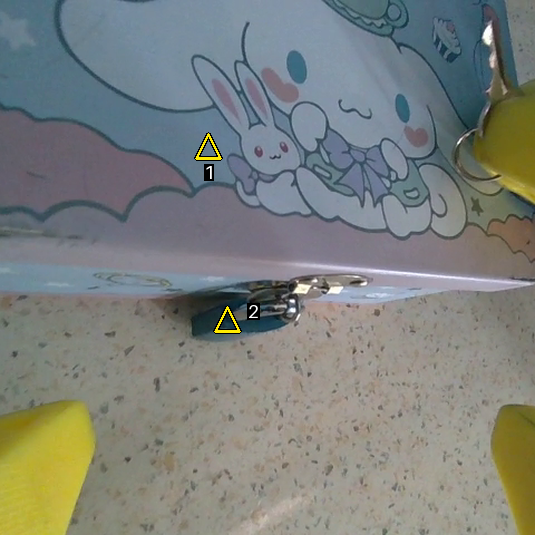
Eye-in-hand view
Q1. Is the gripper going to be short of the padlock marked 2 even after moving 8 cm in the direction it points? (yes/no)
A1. No

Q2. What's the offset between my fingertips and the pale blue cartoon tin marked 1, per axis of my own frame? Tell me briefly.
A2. 1.6 cm left, 5.6 cm up and 1.5 cm forward, relative to the hand.

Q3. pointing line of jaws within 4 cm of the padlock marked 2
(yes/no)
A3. Yes

